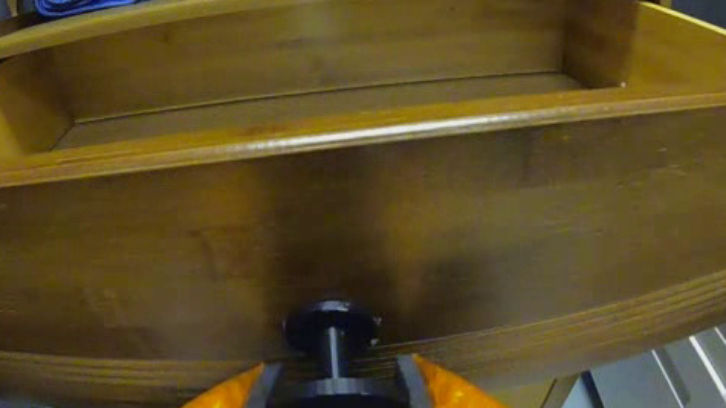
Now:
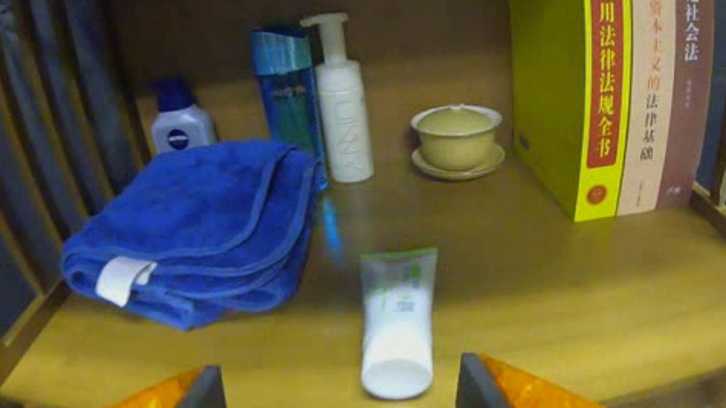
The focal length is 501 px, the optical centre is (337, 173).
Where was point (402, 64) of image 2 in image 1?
out of view
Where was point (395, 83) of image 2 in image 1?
out of view
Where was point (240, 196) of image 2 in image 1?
out of view
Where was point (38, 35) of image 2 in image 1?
out of view
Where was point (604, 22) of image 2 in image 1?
out of view
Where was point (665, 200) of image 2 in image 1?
out of view
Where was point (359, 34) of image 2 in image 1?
out of view
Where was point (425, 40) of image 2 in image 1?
out of view
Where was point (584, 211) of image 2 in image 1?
out of view
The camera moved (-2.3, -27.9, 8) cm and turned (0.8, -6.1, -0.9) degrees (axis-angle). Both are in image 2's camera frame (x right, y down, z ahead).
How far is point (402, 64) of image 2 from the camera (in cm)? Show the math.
Match in image 1: out of view, so can't triangulate
Depth by eye ≈ 48.4 cm
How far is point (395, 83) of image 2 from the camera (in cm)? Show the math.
Match in image 1: out of view, so can't triangulate
Depth by eye ≈ 49.4 cm
